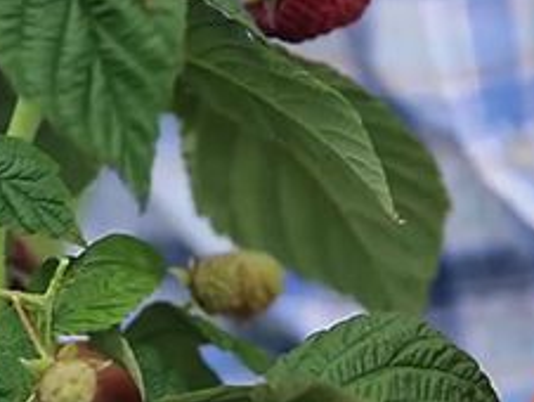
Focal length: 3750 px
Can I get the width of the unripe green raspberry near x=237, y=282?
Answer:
The unripe green raspberry near x=237, y=282 has a width of 11 mm.
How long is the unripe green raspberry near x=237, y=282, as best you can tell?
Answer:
The longest side of the unripe green raspberry near x=237, y=282 is approximately 16 mm.
